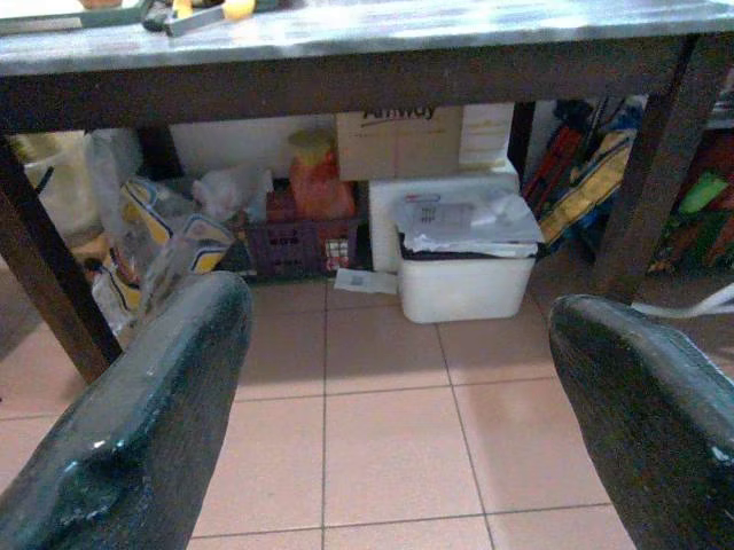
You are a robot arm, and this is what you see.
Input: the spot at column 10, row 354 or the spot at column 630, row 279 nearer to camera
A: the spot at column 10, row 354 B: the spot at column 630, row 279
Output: B
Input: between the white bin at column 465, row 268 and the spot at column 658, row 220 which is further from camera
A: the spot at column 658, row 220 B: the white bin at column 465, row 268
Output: B
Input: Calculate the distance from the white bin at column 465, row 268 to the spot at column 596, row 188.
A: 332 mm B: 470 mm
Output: A
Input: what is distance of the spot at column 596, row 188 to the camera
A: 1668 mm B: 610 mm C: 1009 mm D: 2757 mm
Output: C
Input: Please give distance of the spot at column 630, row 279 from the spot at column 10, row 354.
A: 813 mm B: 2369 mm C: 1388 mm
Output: C
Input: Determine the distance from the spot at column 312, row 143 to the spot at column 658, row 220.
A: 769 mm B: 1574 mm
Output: A
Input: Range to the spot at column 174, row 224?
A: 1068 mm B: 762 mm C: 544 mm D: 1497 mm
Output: A
